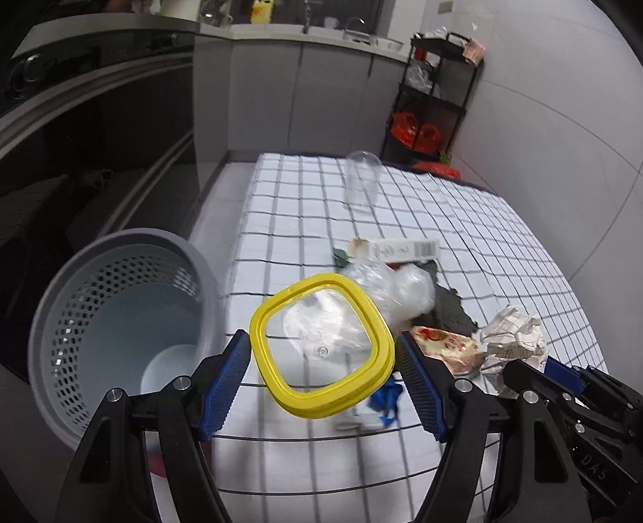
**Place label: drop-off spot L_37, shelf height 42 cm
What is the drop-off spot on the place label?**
L_37

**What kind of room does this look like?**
A kitchen

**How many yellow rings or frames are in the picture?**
One

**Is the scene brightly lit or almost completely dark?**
Brightly lit

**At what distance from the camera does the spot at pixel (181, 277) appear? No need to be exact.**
282 mm.

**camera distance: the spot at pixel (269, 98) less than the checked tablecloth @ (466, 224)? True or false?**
False.

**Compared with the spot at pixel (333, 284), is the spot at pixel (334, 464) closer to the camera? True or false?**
False.

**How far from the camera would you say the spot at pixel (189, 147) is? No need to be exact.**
738 mm.

